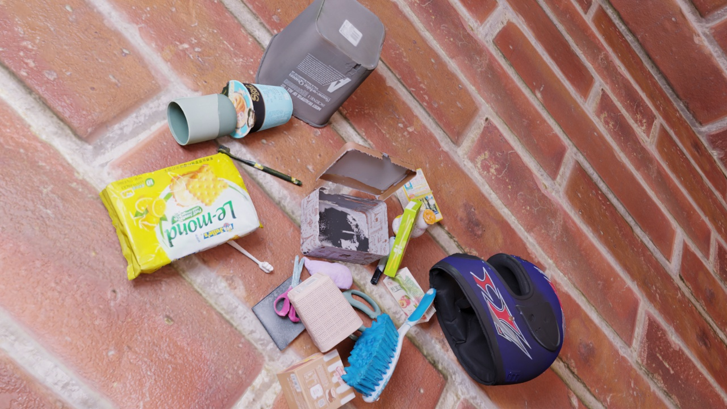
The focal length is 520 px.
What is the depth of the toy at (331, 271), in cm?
104.6
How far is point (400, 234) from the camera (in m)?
1.102
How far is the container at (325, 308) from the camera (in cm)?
94.2
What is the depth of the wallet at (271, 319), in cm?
98.5
